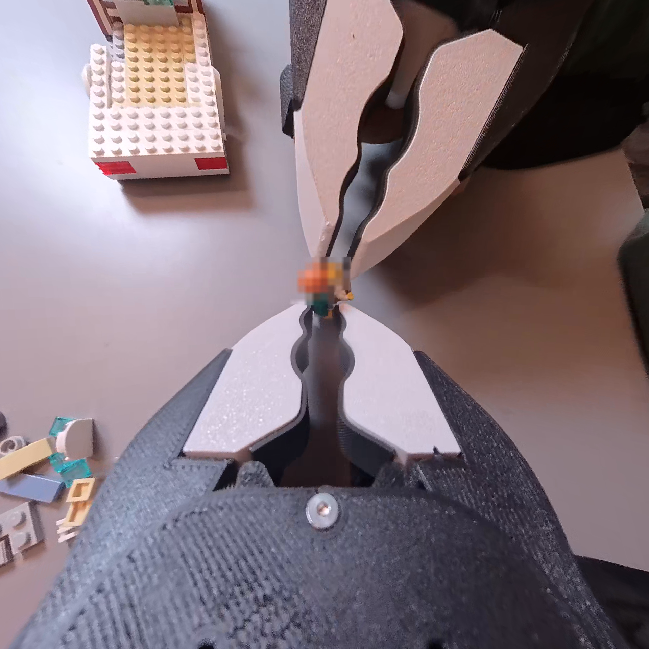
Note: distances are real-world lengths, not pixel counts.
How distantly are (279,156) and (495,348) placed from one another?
0.183 metres

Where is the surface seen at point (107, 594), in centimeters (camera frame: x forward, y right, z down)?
(4.0, -3.2, 4.0)

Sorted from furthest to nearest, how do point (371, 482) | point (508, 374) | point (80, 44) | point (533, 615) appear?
1. point (80, 44)
2. point (508, 374)
3. point (371, 482)
4. point (533, 615)

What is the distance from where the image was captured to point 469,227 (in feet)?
0.608

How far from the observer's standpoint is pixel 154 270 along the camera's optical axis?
0.147 metres

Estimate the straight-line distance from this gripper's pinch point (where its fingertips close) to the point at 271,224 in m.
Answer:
0.064

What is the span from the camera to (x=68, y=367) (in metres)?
0.128

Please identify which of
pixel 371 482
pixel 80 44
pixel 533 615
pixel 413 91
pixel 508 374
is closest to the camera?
pixel 533 615

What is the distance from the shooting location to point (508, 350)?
16.3 cm

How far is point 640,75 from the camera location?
21.4 centimetres

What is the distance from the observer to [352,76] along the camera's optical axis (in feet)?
0.299

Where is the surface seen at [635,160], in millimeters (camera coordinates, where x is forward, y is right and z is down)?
(1281, 1464, -772)

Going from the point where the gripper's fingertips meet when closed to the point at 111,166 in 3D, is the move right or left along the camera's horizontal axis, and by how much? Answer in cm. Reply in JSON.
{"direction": "left", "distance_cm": 11.1}

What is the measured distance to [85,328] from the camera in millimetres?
134

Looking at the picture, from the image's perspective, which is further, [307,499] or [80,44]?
[80,44]

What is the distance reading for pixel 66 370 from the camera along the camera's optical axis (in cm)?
12.8

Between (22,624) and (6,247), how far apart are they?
6.45 inches

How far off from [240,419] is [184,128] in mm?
162

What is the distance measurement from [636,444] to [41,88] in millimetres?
416

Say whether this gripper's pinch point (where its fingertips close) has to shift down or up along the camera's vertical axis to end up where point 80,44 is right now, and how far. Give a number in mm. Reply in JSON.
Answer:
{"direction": "up", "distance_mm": 179}

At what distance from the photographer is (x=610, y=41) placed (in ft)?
0.612

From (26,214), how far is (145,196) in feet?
0.191

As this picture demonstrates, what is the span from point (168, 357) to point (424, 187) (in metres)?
0.137

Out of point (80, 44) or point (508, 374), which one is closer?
point (508, 374)

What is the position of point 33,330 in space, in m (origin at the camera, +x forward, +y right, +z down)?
(0.130, -0.139, 0.003)

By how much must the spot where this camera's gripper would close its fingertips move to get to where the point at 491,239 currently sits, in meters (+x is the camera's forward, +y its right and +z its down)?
(0.041, 0.114, -0.049)

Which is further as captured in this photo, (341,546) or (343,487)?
(343,487)
